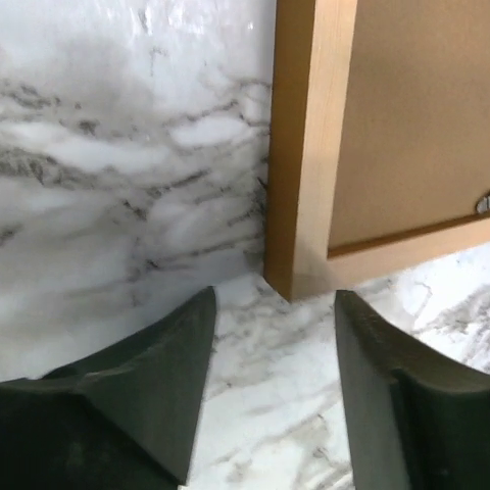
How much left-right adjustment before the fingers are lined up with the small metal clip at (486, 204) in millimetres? Right: 107 mm.
